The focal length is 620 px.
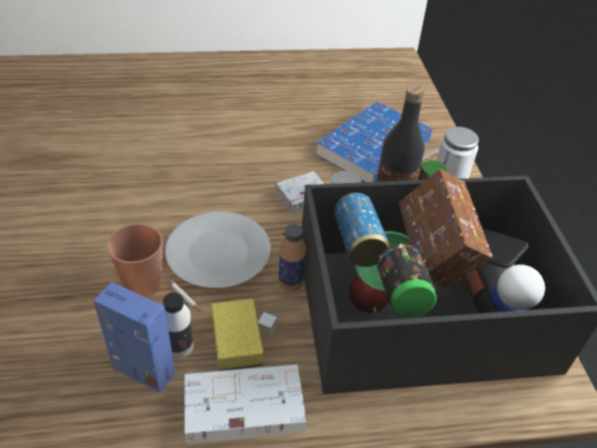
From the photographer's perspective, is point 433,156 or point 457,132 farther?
point 433,156

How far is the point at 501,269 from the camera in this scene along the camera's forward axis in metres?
1.00

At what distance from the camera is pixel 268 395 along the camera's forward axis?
923mm

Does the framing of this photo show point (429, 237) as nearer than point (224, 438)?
No

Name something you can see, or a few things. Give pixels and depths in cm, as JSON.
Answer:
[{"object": "ball", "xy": [520, 287], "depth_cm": 91.0}, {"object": "book", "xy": [363, 141], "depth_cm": 138.3}, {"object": "block", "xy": [267, 324], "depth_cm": 102.5}, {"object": "box", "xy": [135, 336], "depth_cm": 86.7}]

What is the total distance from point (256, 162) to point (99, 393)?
609 mm

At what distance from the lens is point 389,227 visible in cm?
114.2

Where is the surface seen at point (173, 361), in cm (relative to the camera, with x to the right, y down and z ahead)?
(-19.2, 21.1, 95.3)

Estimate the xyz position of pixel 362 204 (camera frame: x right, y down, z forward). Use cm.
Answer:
(10.5, -3.1, 101.9)

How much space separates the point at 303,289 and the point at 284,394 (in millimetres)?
233

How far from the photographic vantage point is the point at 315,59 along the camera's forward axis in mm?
1694

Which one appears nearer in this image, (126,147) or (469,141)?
(469,141)

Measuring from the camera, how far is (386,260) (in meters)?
0.94

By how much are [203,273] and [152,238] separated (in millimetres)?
115

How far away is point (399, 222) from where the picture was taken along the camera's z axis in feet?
3.73

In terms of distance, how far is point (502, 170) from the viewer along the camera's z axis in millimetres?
2434

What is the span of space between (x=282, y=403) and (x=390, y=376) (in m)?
0.17

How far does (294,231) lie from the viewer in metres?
1.03
